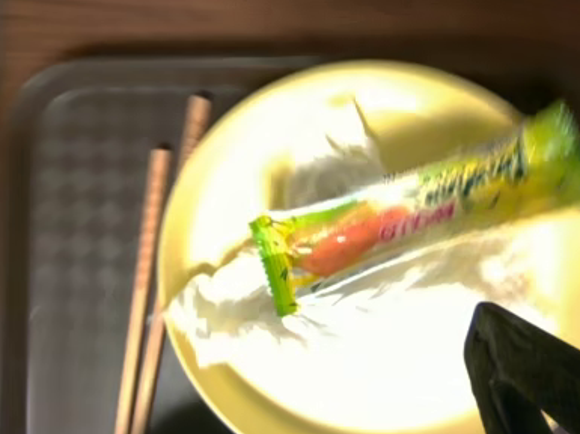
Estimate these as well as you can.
Taking rightward in the camera view as positive, is the sideways position of the green-and-yellow wrapper minus that of the gripper positive or negative?
1) positive
2) negative
Answer: 1
If a crop mistakenly cut the green-and-yellow wrapper out of the photo, which half was removed, left or right?
1) left
2) right
Answer: 2
